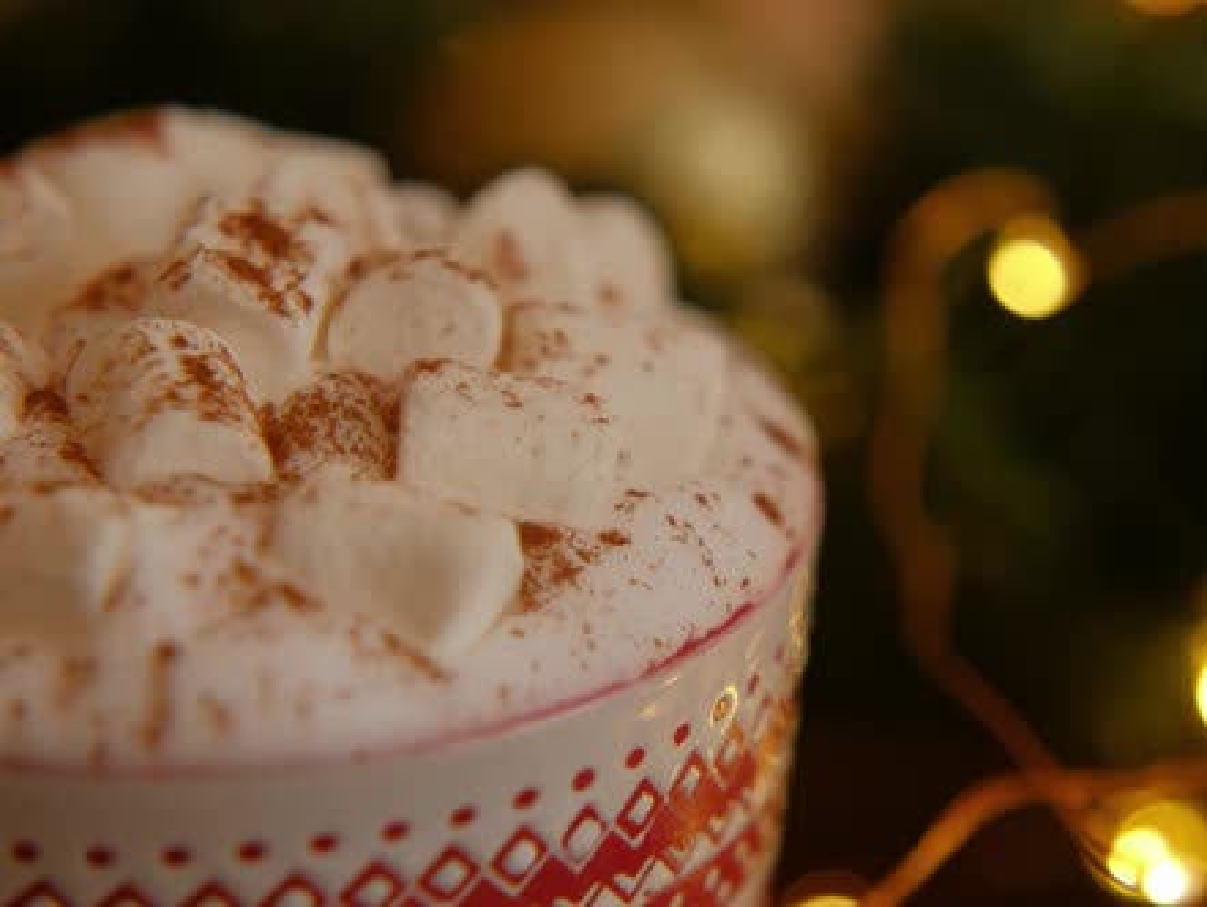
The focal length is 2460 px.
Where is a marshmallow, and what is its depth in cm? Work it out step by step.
Location: (400, 558)
Edges: (277, 517), (512, 596)
Span in pixels = sqrt((512 - 277)^2 + (596 - 517)^2) = 248 px
Real span: about 1.4 cm
Distance = focal length * real span / span in pixels = 2460 * 1.4 / 248 = 13.9 cm
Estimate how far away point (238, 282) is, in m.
0.150
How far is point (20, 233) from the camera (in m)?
0.157
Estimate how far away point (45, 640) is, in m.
0.136
